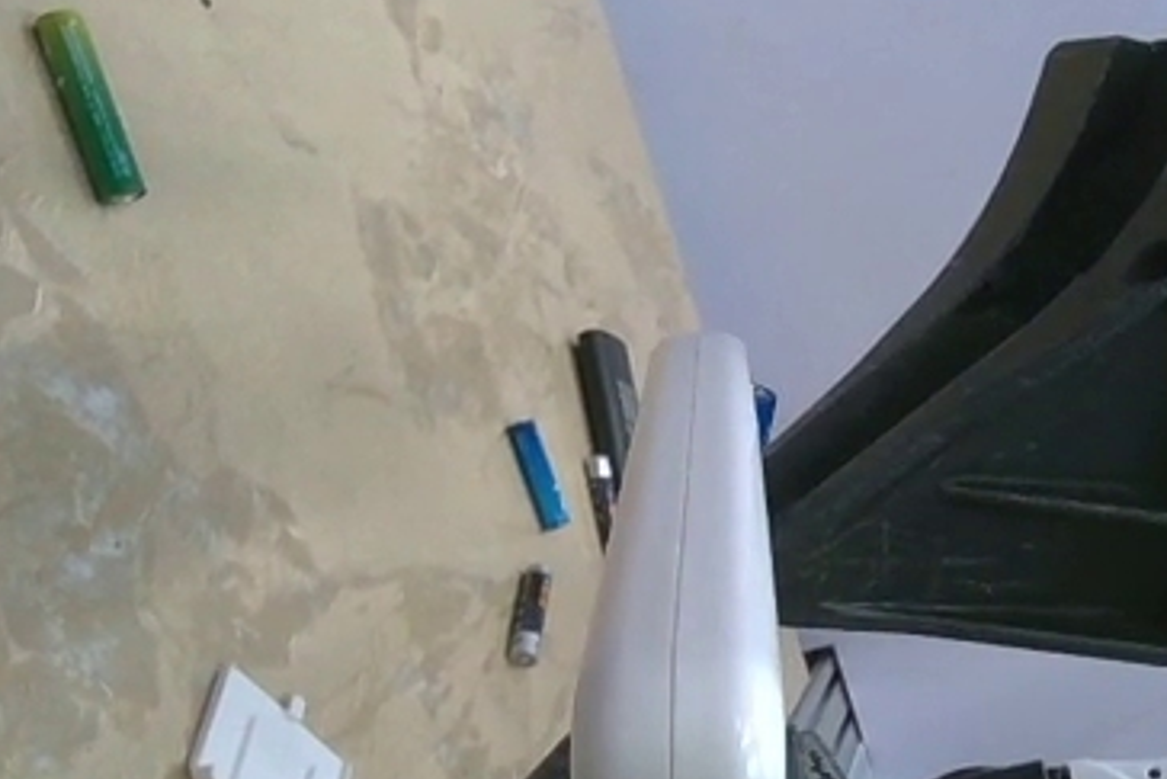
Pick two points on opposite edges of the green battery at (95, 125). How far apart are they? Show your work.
Actual size: about 4.5 cm
Edge pixels: (53, 11), (124, 203)
Apparent size = sqrt((124 - 53)^2 + (203 - 11)^2) = 205 px
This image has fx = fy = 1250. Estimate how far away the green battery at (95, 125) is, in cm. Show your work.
Depth = focal length * actual size / apparent size = 1250 * 4.5 / 205 = 27.4 cm
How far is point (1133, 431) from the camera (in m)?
0.199
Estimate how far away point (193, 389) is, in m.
0.306
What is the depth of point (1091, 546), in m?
0.203
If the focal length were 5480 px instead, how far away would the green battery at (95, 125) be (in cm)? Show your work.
Depth = focal length * actual size / apparent size = 5480 * 4.5 / 205 = 120.3 cm
